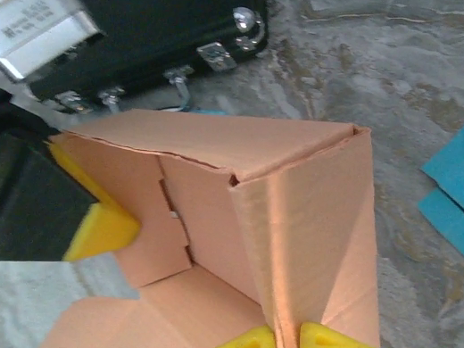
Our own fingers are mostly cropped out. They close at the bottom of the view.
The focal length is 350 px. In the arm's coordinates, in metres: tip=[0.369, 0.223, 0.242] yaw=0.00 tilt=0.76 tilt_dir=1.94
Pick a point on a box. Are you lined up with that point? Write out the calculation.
Box: pixel (301, 211)
Spot straight below the gripper: (372, 315)
Offset right in the picture ~ 0.008 m (measured parallel to the ground, though from here the point appears left of the landing spot)
Offset up in the picture ~ 0.033 m
Picture right, in the arm's axes = (cos(yaw), sin(yaw)) = (cos(0.00), sin(0.00)) = (1.000, 0.000)
Picture up, in the arm's axes = (-sin(yaw), cos(yaw)) = (0.000, 1.000)
Move = offset right * picture right + offset up * picture up = 0.008 * (1.000, 0.000) + 0.033 * (0.000, 1.000) = (0.008, 0.033) m
Target = tip + move = (0.369, 0.223) + (0.008, 0.033) = (0.377, 0.256) m
Length of the move = sqrt(0.008**2 + 0.033**2) = 0.034 m
Lined up (within 0.02 m)? 0.034 >= 0.02, so no
